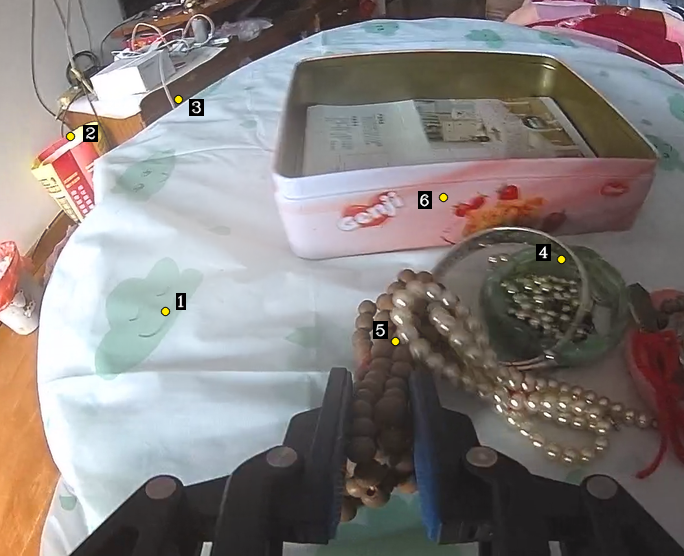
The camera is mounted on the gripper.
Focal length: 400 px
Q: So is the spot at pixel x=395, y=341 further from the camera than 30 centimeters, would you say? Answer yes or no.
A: no
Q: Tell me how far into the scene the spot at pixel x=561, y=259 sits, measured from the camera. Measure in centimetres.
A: 15.4 centimeters
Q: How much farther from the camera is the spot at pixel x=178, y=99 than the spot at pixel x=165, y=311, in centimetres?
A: 83.7 centimeters
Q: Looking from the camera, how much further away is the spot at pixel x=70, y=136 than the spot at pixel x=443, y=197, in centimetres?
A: 85.9 centimeters
